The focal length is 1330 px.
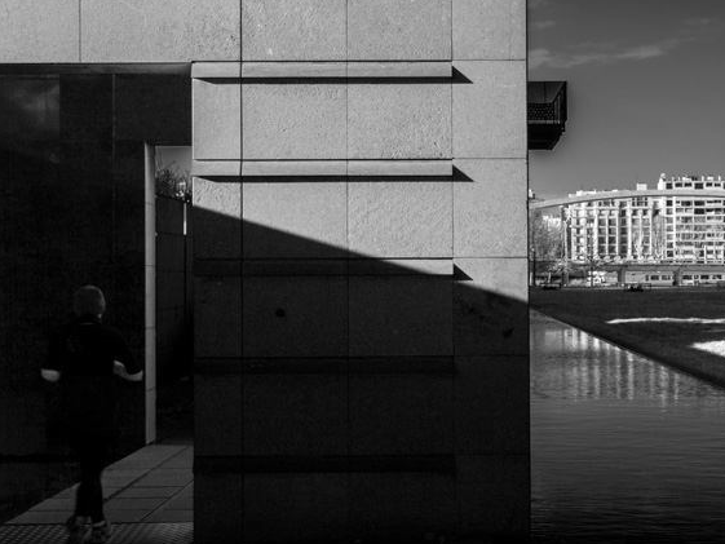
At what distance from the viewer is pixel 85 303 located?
397 inches

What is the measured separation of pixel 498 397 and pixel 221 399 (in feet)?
6.85

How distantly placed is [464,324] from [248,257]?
1.72 meters

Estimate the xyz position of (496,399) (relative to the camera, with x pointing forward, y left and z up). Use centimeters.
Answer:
(1013, -102, -97)

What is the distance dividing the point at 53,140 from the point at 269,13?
8.02 m

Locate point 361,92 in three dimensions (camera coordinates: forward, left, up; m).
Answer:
(10.16, 0.01, 1.37)

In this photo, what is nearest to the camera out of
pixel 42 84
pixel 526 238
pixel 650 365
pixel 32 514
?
pixel 526 238

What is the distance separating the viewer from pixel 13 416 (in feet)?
57.1

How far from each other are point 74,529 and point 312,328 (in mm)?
2251

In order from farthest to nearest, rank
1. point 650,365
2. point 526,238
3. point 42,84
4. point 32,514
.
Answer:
1. point 650,365
2. point 42,84
3. point 32,514
4. point 526,238

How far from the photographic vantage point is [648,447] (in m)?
15.2

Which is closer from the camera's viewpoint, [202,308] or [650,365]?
[202,308]

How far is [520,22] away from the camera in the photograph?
33.1 feet

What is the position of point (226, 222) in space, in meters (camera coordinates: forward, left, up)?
(10.22, 1.03, 0.37)

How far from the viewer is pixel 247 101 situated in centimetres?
1016

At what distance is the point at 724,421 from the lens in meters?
17.7

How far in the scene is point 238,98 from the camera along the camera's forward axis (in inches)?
400

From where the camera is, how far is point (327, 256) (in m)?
10.2

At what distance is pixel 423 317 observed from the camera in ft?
33.4

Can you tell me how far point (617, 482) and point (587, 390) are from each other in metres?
9.55

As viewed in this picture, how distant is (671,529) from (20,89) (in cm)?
1052

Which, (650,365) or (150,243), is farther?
(650,365)

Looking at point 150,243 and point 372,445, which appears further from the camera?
point 150,243
